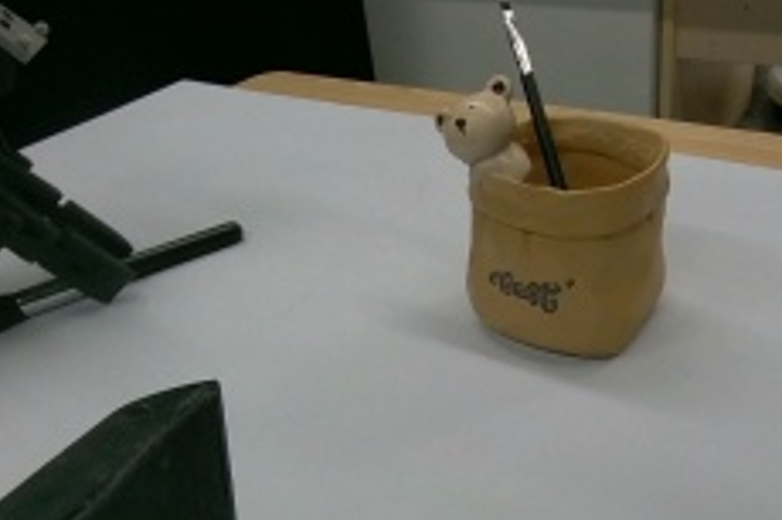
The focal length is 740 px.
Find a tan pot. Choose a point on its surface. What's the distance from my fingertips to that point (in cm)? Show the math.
Where the fingertips would meet: at (553, 406), depth ≈ 11.2 cm
Tan pot: at (569, 263), depth ≈ 27.7 cm
Ahead = object depth − fingertip depth = 27.7 − 11.2 = 16.5 cm
Right of the fingertips ≈ 1.9 cm
Down from the fingertips ≈ -4.4 cm
Straight-line distance = √(ahead² + right² + down²) = √(16.5² + 1.9² + (-4.4)²) = 17.2 cm
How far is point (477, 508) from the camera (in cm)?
25.1
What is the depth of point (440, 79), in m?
1.773
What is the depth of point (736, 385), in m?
0.285
